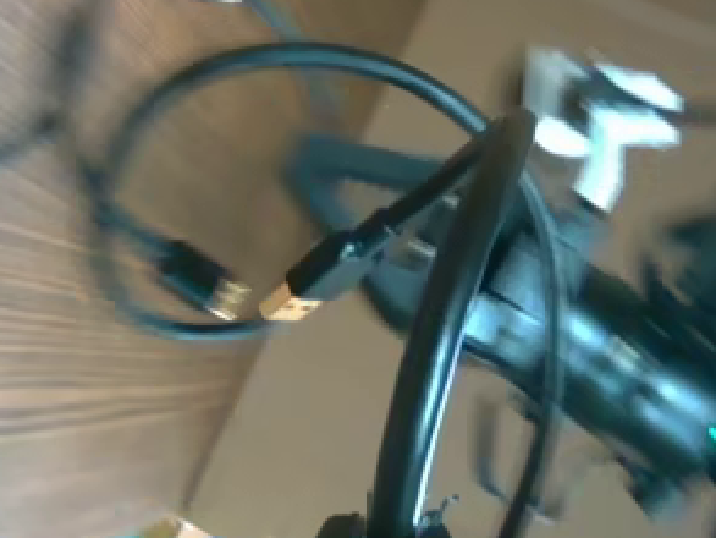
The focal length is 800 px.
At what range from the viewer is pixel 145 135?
0.55 metres

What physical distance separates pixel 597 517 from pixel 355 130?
506 millimetres

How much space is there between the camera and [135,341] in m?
0.66

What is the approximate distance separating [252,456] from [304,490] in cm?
7.2

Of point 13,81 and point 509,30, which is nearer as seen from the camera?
point 13,81

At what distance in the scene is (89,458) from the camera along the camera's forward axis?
0.67 m

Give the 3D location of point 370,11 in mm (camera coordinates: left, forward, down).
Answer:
(-13, 797, -259)

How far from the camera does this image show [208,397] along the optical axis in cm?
85.3

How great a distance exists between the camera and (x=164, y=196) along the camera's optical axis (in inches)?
23.76

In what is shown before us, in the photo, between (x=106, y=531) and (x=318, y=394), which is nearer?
(x=106, y=531)

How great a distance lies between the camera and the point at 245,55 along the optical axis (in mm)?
620

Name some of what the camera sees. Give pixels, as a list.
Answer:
- cable [428,331]

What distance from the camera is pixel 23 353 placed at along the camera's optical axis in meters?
0.52

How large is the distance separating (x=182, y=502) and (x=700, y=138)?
70.9 centimetres

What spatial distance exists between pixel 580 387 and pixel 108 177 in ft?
1.16

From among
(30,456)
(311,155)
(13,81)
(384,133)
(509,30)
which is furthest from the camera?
(384,133)

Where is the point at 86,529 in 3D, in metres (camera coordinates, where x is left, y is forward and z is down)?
(0.246, 0.727, 0.236)

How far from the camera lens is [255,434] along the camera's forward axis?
3.058 feet
